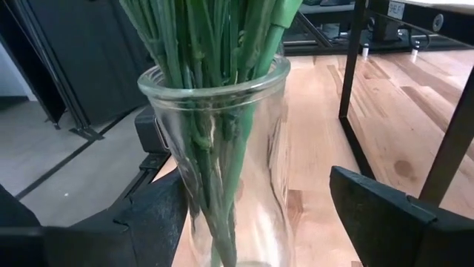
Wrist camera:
How far forward must the end effector still travel before its fingertips draw level with the black frame rail located at (441, 21)? Report lengths in mm.
30 millimetres.
Where does the black frame rail located at (441, 21) sit laterally compared with the fingertips? Report lengths in mm.
86 millimetres right.
How far is the black frame rail located at (441, 21) displaced vertically from the end effector's aim, in the end effector frame? Report lengths in mm.
66 millimetres up.
